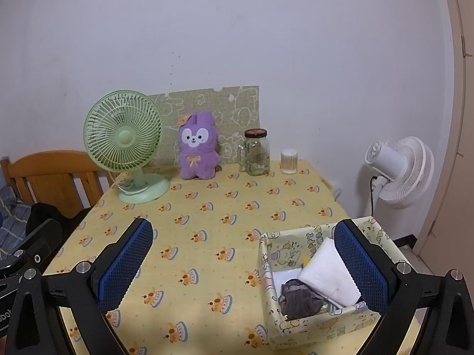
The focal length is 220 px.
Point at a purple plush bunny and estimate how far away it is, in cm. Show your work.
Position in the image: (197, 147)
Edges: (198, 112), (198, 178)
Size in pixels = 178 - 112 = 66 px
Actual size ≈ 22.1 cm
Depth = focal length × actual size / size in pixels = 220 × 22.1 / 66 = 73.7 cm
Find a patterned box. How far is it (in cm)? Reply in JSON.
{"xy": [319, 327], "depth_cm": 17.3}
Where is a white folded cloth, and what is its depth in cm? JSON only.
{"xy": [330, 274], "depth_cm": 23.5}
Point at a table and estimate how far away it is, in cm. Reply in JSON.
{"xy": [209, 234], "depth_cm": 45.4}
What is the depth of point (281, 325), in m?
0.170
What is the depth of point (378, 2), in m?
0.603
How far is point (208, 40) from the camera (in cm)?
65.5
